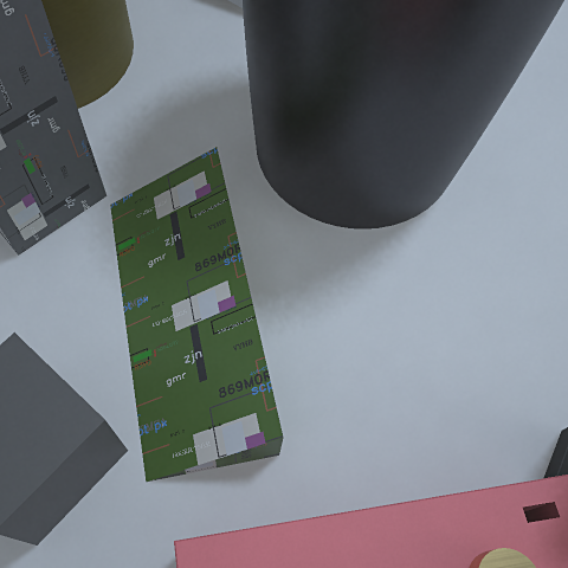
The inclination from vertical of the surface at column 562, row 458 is 0 degrees.
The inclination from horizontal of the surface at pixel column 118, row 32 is 90 degrees.
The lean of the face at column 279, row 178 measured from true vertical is 5 degrees.
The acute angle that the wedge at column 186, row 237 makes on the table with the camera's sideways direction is 77 degrees.
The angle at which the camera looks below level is 63 degrees.
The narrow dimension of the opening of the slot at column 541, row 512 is 0.5cm.
